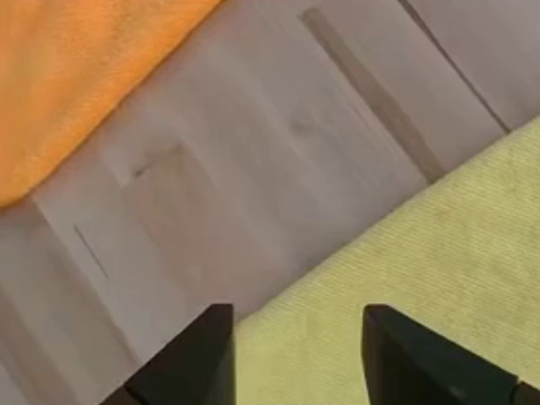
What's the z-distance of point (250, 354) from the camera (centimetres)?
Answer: 31.9 centimetres
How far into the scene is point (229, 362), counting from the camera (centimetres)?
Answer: 8.9 centimetres
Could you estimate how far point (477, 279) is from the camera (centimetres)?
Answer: 30.3 centimetres
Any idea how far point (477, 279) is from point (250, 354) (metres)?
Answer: 0.119 metres
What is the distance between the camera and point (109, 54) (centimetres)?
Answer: 34.3 centimetres
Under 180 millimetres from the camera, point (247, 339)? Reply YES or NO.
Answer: NO
